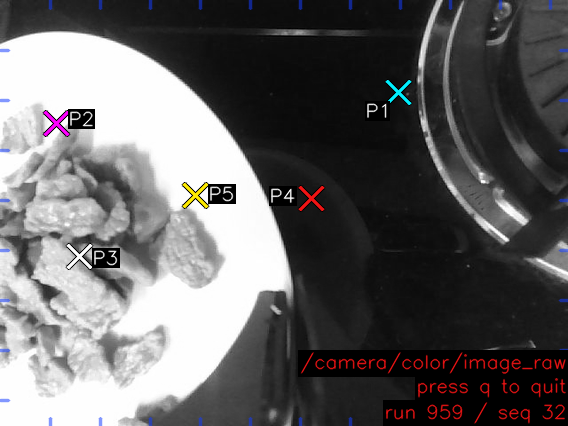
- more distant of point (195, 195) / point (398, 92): point (398, 92)
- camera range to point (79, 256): 14.0 cm
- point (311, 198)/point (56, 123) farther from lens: point (311, 198)
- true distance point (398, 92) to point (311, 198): 6.4 cm
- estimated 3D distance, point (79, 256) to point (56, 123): 4.9 cm
